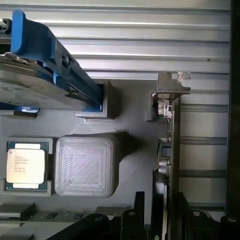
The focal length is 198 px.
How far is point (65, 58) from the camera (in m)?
0.10
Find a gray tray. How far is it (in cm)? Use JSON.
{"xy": [135, 150], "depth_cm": 22.8}
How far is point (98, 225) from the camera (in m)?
0.09
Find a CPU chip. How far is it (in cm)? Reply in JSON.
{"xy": [26, 166], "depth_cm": 21.3}
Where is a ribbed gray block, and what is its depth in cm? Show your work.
Pixel: (87, 165)
Opposite edges: (55, 164), (118, 166)
Apparent span = sqrt((118 - 55)**2 + (166 - 164)**2) = 63 px
Actual span ~ 2.9 cm
Depth = focal length * actual span / apparent span = 198 * 2.9 / 63 = 9.1 cm
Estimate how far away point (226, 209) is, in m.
0.22
